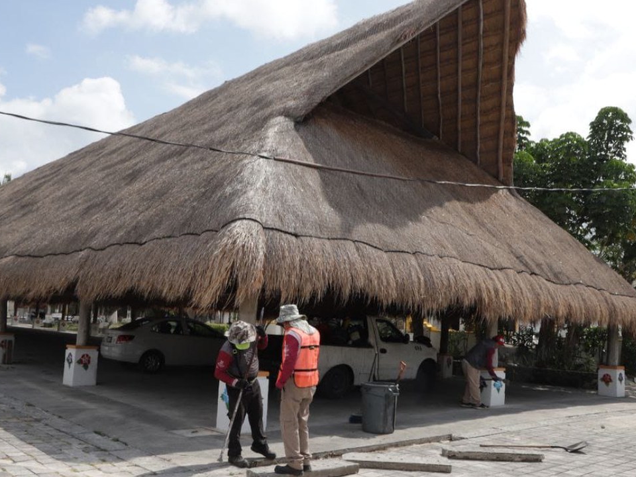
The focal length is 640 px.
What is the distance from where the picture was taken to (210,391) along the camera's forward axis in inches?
525

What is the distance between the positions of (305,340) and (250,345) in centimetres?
87

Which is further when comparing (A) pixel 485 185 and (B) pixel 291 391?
(A) pixel 485 185

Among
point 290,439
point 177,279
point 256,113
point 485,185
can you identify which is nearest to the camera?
point 290,439

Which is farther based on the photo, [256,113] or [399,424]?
[256,113]

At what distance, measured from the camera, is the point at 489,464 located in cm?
835

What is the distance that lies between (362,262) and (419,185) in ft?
15.2

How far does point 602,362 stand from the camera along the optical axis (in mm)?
18372

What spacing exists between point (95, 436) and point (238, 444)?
7.63 feet

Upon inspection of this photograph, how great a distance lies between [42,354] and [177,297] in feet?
39.9

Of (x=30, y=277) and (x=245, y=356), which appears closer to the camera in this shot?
(x=245, y=356)

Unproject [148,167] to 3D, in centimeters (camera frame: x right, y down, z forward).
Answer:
(-379, -158, 1414)

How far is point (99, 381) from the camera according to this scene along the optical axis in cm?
1372

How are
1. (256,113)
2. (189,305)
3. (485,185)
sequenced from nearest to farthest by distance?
(189,305)
(256,113)
(485,185)

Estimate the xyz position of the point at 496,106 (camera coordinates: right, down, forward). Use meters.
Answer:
(4.78, -3.52, 17.21)

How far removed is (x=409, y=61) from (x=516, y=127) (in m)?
3.91

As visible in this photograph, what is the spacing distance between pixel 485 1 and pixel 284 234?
349 inches

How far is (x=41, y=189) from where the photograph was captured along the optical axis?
63.4 feet

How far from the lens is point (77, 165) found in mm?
20514

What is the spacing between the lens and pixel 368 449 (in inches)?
341

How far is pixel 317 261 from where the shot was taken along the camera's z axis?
358 inches

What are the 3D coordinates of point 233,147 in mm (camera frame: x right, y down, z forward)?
(-1579, -1702, 11847)

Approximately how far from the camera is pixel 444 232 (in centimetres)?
1229
